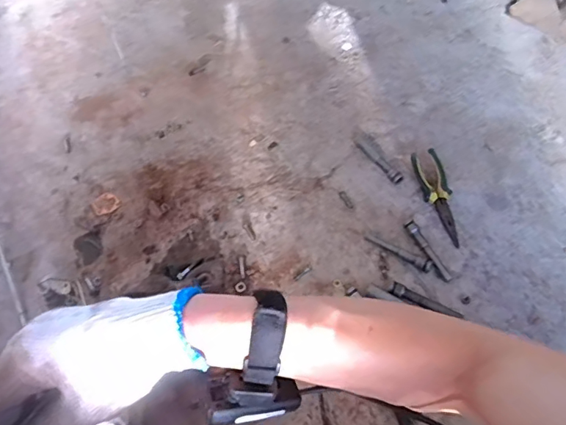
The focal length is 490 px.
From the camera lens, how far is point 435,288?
82.5cm

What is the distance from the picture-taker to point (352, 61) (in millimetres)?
1137

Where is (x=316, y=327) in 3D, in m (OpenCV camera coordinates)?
(0.024, 0.083, 0.353)

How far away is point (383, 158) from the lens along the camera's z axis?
97.1 centimetres

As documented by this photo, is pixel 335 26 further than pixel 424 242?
Yes

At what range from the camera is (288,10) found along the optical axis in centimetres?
125.0

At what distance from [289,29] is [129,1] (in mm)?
440

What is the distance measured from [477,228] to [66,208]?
2.610 ft

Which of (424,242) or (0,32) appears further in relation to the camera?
(0,32)

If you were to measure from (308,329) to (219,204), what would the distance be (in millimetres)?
644

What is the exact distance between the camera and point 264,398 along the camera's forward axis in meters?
0.372

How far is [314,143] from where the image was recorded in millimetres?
1033

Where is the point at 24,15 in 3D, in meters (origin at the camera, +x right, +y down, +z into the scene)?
(-0.651, -0.501, 1.351)

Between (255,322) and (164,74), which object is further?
(164,74)

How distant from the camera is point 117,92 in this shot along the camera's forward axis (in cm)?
115.9

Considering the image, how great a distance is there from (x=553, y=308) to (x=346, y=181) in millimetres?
434

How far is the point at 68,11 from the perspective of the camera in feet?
4.413

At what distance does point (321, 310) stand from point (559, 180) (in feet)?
2.372

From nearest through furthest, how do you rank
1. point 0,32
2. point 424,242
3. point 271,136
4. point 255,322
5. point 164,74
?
point 255,322 → point 424,242 → point 271,136 → point 164,74 → point 0,32

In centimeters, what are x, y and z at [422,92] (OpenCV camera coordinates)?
(30.3, -25.9, 104.6)

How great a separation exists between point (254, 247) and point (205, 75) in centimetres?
47.0

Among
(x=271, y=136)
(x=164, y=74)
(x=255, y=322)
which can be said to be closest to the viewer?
(x=255, y=322)

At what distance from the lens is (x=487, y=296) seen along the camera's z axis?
805 millimetres
